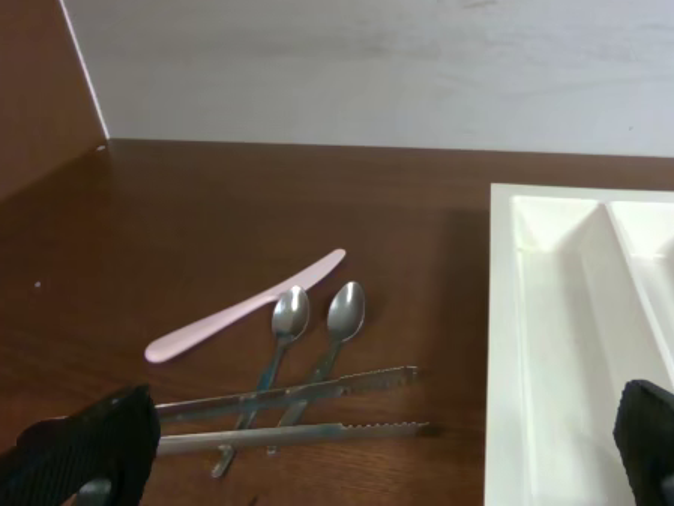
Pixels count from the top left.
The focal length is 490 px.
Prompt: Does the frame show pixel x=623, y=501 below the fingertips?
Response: Yes.

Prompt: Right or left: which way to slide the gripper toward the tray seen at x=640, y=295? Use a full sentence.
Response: The lateral correction needed for the tray is to the right.

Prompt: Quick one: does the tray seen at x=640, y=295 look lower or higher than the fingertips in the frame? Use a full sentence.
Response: The tray seen at x=640, y=295 is higher in the frame.

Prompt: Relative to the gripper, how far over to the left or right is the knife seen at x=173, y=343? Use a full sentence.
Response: To line the gripper up with the knife seen at x=173, y=343, it needs to move 155 millimetres left.

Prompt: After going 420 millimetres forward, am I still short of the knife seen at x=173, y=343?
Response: No

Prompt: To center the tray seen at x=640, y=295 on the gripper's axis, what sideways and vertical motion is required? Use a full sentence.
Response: The alignment correction needed for the tray seen at x=640, y=295 in the end effector's frame is 155 millimetres right and 93 millimetres down.

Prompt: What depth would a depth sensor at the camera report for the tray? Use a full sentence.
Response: From the lens, the tray is about 301 millimetres away.

